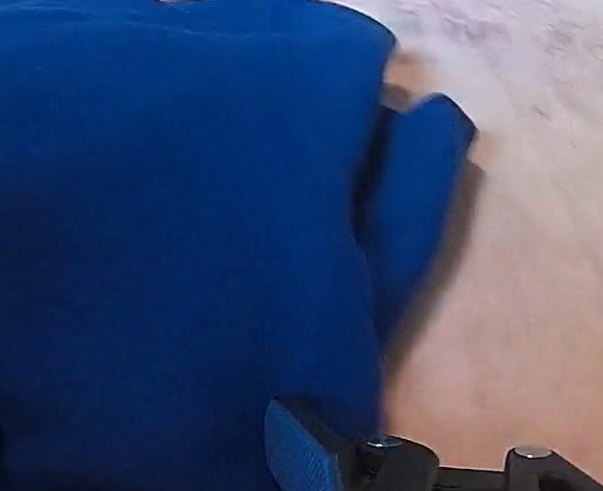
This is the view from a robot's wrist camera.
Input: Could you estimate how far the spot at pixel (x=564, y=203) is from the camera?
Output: 25.6 cm
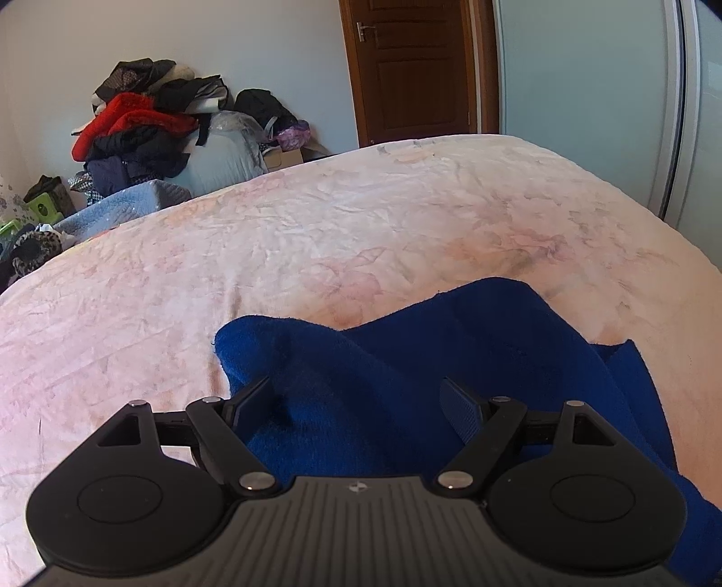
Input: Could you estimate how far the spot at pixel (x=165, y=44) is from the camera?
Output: 138.2 cm
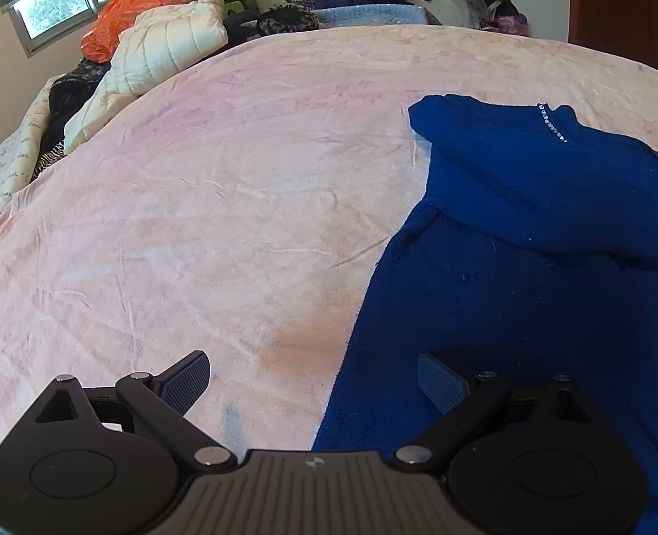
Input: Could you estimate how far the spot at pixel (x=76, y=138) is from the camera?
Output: 55.1 cm
